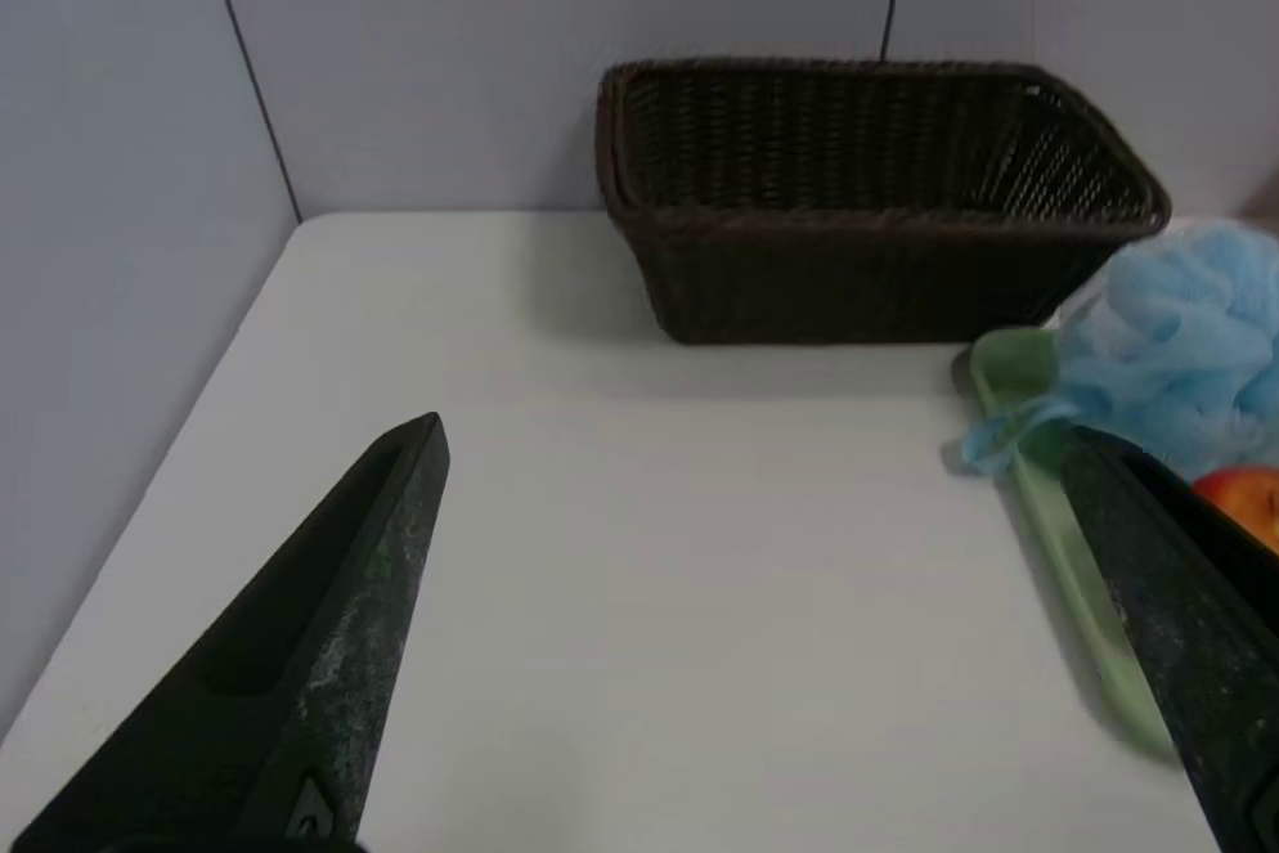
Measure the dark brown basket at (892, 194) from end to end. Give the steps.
Physical size ~ 28.6 cm
Endpoints: (605, 201), (1168, 201)
Apparent size = 1168 - 605 = 563 px
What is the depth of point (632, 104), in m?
0.508
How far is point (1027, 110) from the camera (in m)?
0.531
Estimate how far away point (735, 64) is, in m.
0.514
